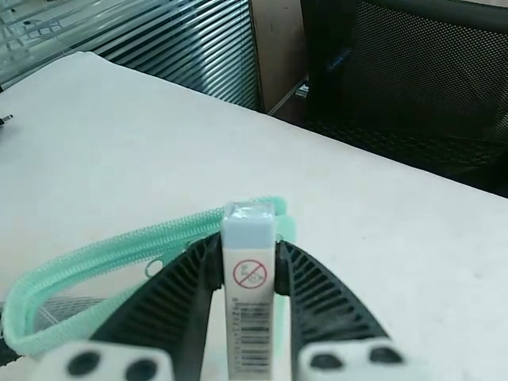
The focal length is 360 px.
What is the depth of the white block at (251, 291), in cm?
12.8
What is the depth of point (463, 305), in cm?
35.2
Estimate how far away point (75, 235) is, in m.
0.404
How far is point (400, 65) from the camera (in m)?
0.548
